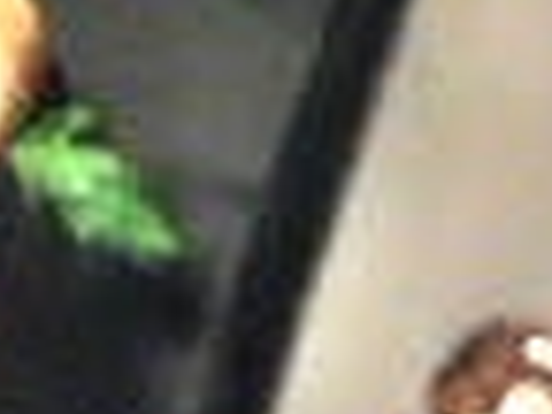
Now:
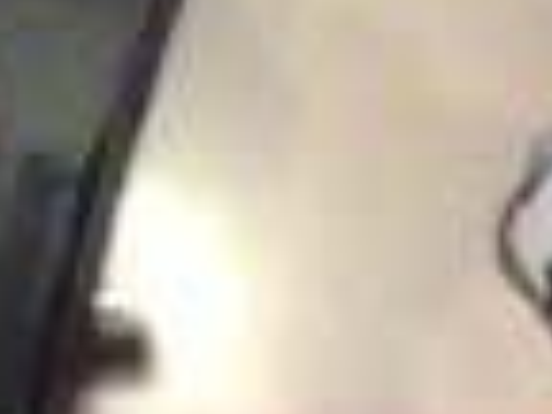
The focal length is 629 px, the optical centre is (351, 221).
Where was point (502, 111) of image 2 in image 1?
out of view
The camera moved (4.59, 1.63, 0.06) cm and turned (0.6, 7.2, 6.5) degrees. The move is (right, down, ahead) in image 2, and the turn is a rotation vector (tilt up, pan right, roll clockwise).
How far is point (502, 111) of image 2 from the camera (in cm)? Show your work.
Match in image 1: out of view, so can't triangulate
Depth ≈ 42.8 cm
